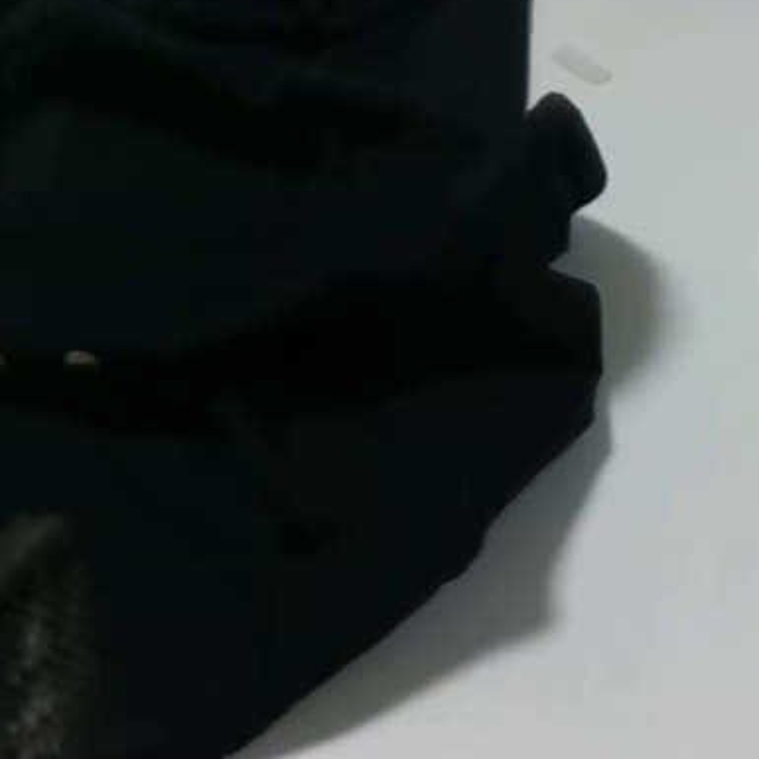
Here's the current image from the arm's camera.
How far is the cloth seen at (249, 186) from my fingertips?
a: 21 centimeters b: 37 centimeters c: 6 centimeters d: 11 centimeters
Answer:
b: 37 centimeters
